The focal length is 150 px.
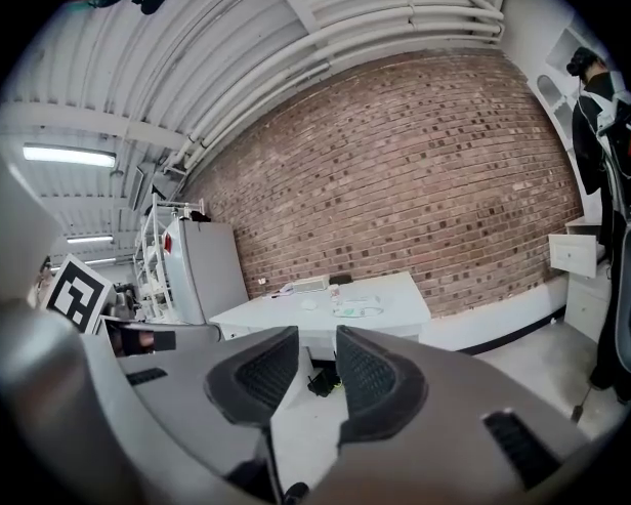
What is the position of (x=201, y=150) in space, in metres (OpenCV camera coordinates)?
(-1.346, -1.204, 1.383)

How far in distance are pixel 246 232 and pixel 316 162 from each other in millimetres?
927

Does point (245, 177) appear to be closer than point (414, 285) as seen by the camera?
No

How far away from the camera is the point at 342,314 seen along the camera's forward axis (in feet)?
1.735

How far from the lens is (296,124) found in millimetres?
1133

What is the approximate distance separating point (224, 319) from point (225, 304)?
40.1 cm

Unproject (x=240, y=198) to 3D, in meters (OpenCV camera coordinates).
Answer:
(-0.781, -0.563, 1.468)

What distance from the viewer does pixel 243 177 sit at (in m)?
1.431

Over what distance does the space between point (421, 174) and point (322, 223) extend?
760 mm

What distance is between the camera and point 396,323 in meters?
0.392

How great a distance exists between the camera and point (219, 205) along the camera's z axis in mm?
1630

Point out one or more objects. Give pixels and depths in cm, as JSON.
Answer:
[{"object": "pack", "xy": [355, 311], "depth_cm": 50.5}]

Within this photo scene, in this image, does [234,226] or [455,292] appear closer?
[455,292]

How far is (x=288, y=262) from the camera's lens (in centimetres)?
128.3

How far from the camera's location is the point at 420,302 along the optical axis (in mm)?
452

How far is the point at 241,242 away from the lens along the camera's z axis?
1510mm

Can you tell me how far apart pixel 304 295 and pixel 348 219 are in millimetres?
597
